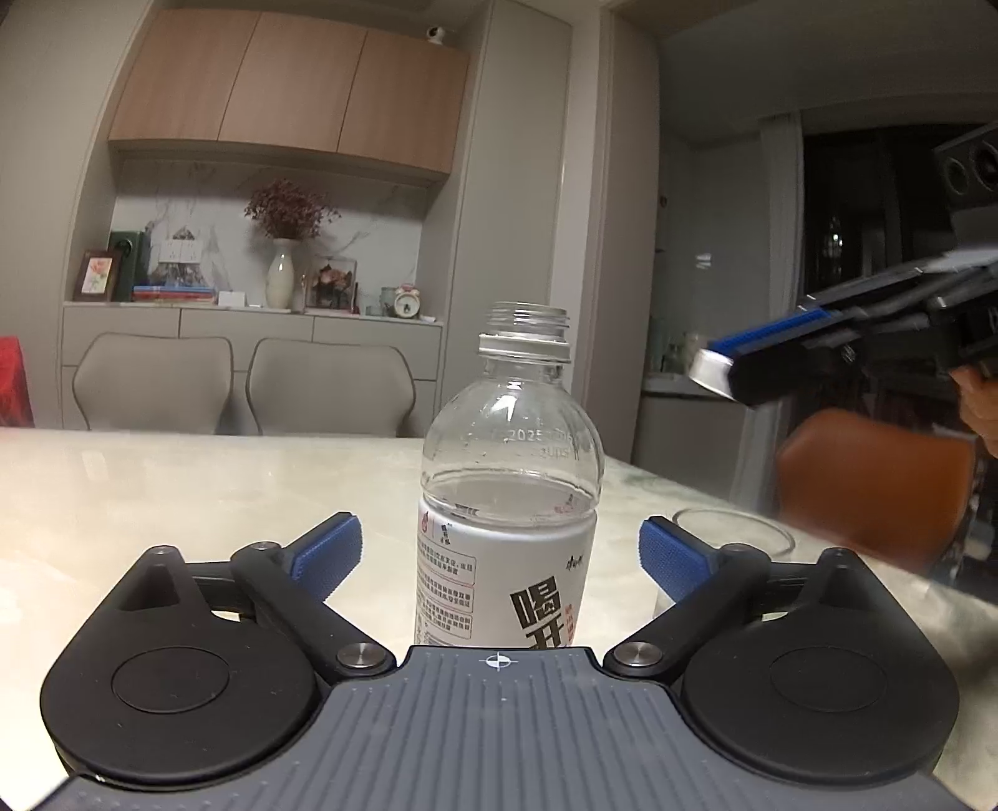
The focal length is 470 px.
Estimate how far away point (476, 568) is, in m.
0.125
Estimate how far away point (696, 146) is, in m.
2.328
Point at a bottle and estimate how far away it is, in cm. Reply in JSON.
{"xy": [511, 454], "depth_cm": 12.7}
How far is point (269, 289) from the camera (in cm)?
135.9
